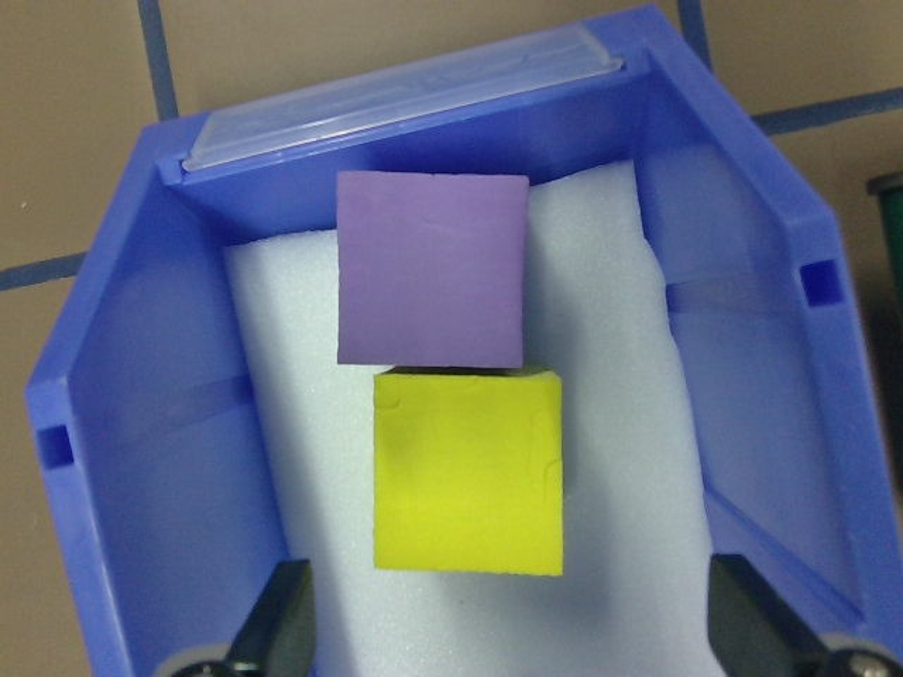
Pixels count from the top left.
Q1. Can I get the width of the purple block seen at (431,243) (cm)? Roughly is fine. Return JSON.
A1. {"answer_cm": 6}

Q2. Say the depth of the blue bin seen at (146,423). Use cm. Roughly is fine. Return JSON.
A2. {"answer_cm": 20}

Q3. Work out how far the purple block seen at (431,243) is from the camera's viewpoint. Use cm. Roughly is fine. Return JSON.
A3. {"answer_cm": 20}

Q4. how far the blue bin seen at (146,423) from the purple block seen at (431,243)
Use cm. Roughly is fine. Return JSON.
A4. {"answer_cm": 10}

